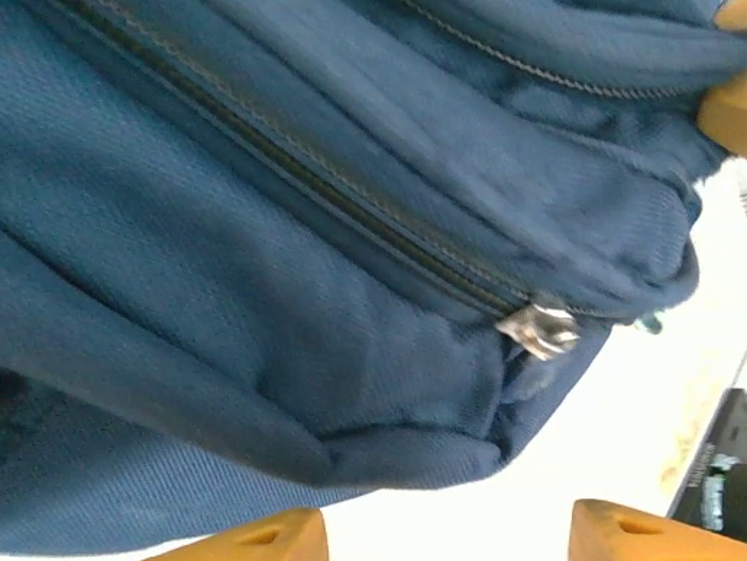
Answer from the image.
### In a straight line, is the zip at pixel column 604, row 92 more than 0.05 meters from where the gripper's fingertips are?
Yes.

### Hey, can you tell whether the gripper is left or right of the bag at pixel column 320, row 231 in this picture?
right

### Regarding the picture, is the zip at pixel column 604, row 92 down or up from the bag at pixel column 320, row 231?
up

